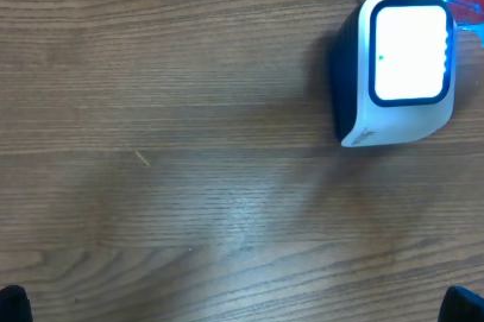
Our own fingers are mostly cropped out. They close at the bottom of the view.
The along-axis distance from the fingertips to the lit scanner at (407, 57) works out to 25.8 cm.
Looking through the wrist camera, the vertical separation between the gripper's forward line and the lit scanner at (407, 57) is 1.8 cm up.
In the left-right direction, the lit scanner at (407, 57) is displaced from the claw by 14.8 cm right.
